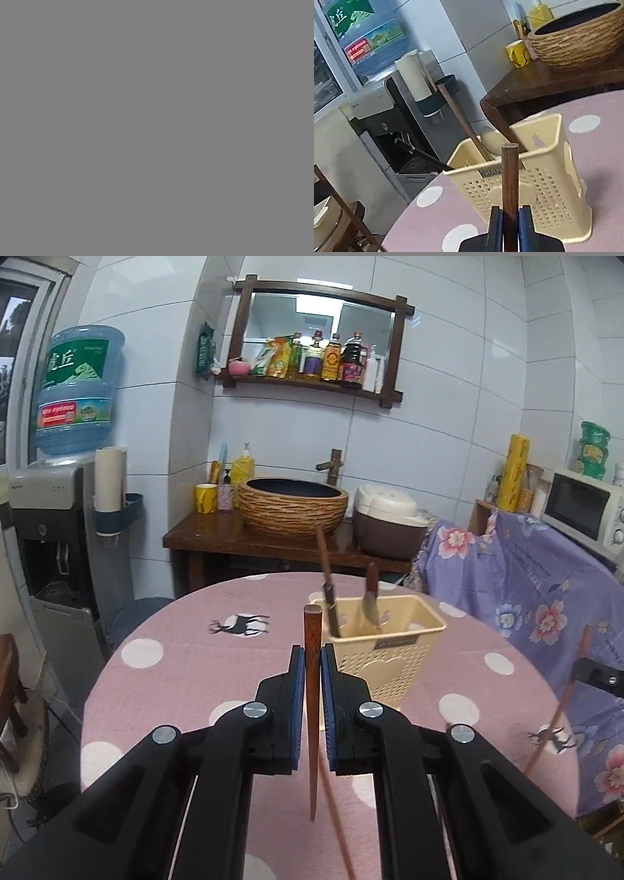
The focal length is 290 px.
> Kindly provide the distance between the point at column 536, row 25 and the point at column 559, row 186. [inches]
Roughly 41.2 in.
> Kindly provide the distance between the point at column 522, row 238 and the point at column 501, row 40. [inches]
Roughly 48.5 in.
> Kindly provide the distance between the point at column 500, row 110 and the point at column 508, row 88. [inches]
Roughly 5.0 in.
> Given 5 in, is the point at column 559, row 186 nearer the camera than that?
No.
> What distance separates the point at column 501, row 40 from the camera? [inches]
Roughly 49.0 in.
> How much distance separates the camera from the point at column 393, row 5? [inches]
Roughly 44.2 in.
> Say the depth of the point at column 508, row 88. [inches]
Roughly 41.2 in.
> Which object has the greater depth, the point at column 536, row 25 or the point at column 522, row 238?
The point at column 536, row 25.
